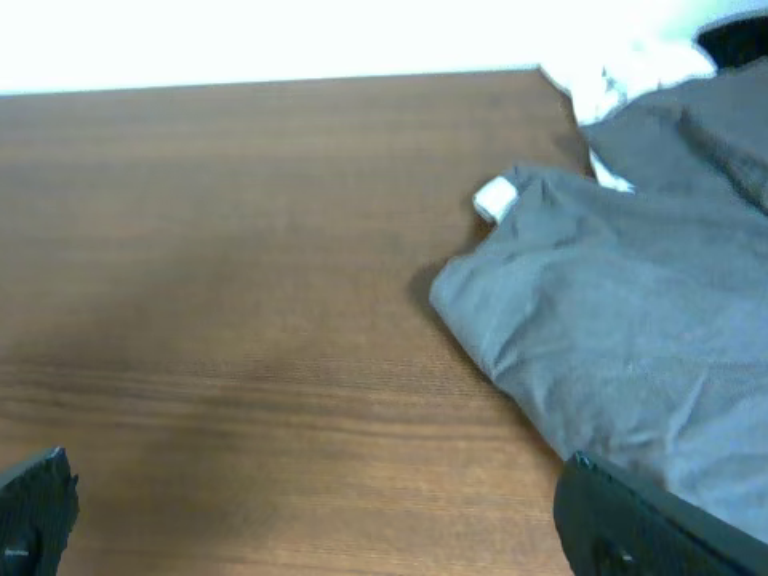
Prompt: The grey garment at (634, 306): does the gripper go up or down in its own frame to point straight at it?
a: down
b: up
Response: a

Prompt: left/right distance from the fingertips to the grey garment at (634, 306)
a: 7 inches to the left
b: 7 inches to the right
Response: b

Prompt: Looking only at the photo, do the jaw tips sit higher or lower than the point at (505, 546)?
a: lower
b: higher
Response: b

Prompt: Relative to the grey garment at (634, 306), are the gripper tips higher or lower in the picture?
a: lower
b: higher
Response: a

